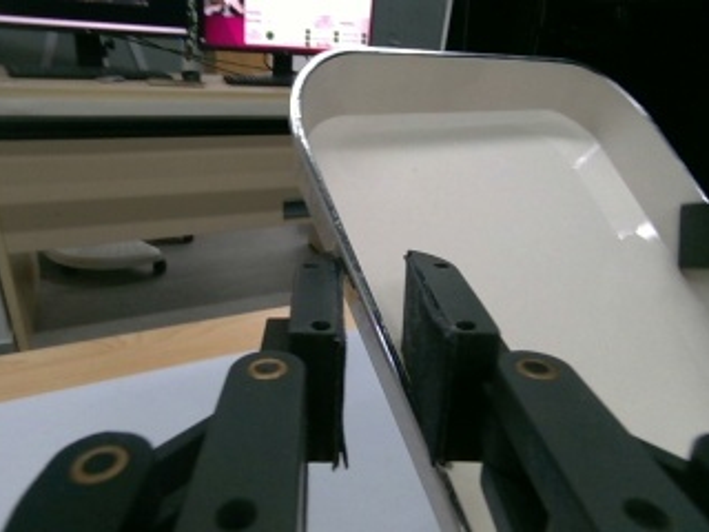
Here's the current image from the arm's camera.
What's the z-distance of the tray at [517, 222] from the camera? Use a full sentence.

The camera sees the tray at [517, 222] at a depth of 18 cm.

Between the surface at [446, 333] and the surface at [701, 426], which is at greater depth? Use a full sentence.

From the camera's viewpoint, the farther of the surface at [446, 333] and the surface at [701, 426] is the surface at [701, 426].

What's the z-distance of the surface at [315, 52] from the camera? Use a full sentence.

In this image, the depth of the surface at [315, 52] is roughly 159 cm.

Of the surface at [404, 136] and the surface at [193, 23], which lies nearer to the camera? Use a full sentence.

Measured from the camera, the closer of the surface at [404, 136] and the surface at [193, 23] is the surface at [404, 136].

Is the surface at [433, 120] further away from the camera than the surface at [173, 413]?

No.

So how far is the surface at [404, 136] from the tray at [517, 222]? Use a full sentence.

Between the surface at [404, 136] and the tray at [517, 222], the distance is 5 cm.

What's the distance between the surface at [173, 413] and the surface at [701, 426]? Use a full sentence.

Going straight from the surface at [173, 413] to the surface at [701, 426] covers 30 cm.

